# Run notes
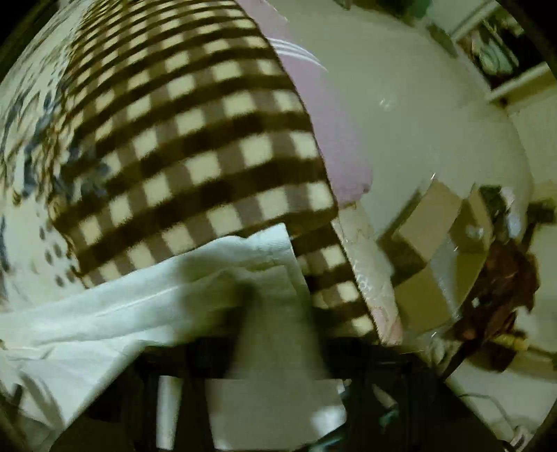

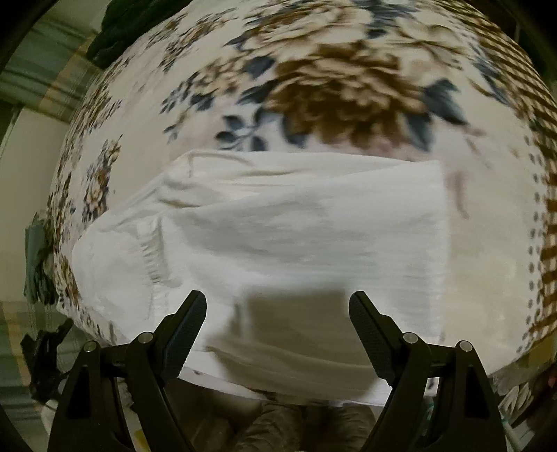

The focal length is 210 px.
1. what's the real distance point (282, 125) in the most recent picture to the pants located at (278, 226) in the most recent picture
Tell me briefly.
It's about 4.4 inches.
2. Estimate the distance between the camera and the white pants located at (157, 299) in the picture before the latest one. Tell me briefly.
I'd estimate 4.1 inches.
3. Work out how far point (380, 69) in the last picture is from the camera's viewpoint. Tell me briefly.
Looks like 6.5 inches.
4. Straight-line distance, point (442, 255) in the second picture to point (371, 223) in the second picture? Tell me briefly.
Somewhere around 2.7 inches.
